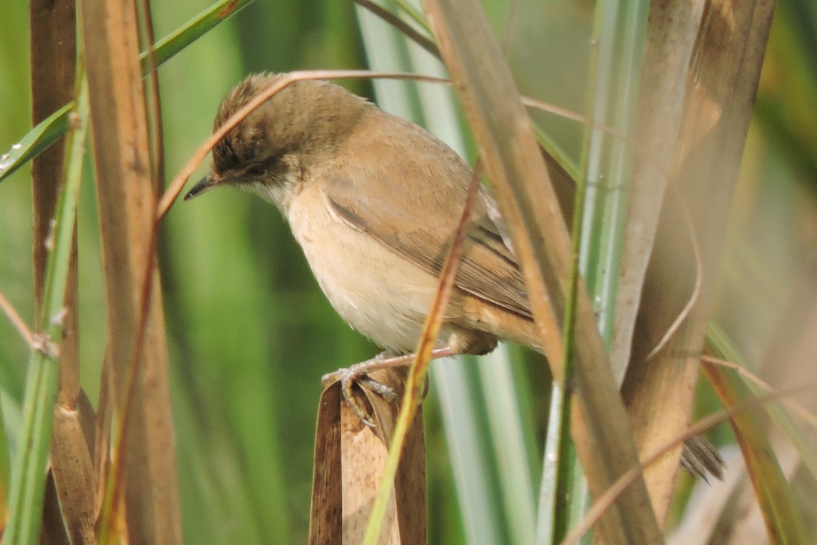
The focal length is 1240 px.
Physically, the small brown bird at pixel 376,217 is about 0.130 metres in length.
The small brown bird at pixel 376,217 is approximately 0.039 metres in width.
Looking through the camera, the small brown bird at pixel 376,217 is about 0.262 metres away.
